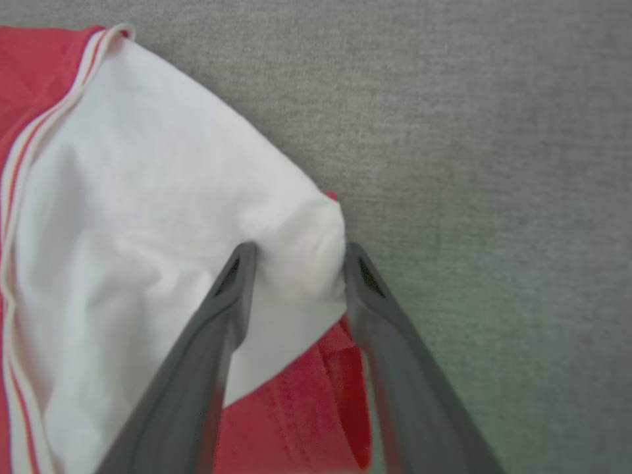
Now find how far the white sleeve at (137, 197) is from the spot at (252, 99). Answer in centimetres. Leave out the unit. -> 5.7
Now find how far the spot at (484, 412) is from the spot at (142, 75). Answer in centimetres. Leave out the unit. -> 17.5
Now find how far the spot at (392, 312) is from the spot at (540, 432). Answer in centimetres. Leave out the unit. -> 7.5
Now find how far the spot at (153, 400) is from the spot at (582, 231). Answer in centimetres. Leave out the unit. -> 13.1
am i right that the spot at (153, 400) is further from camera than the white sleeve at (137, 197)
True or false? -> false
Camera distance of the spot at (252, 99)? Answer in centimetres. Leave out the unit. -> 12.0
